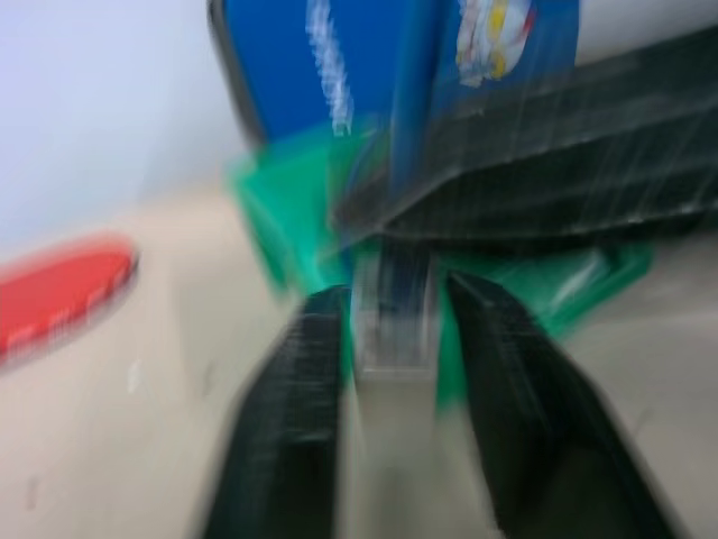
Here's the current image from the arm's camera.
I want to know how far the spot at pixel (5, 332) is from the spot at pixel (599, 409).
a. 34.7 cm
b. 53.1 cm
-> a
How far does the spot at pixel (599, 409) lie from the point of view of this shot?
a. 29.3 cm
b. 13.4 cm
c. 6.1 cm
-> c
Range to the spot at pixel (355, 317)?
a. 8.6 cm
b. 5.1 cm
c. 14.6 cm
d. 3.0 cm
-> a
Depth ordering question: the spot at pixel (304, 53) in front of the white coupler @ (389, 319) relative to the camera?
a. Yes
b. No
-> b
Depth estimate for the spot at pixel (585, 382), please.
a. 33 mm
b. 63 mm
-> b
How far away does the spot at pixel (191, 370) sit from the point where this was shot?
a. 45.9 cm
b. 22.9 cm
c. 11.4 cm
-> b
